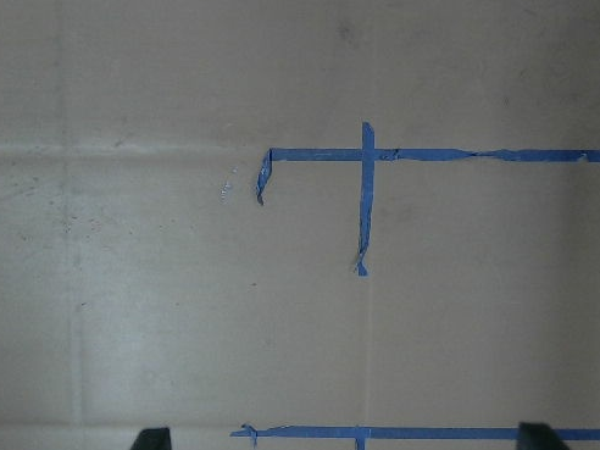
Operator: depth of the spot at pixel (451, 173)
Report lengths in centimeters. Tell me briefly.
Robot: Somewhere near 47.4 centimetres.
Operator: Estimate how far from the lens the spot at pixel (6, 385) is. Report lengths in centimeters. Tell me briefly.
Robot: I'd estimate 49.2 centimetres.
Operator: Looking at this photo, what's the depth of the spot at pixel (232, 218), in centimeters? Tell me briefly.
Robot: That's 47.8 centimetres.
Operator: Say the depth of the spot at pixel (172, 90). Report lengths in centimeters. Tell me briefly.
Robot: About 46.9 centimetres from the camera.
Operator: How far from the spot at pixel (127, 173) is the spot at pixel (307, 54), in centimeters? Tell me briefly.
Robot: Best guess: 17.9 centimetres.
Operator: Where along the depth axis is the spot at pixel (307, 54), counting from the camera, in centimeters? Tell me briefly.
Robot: Around 46.6 centimetres.
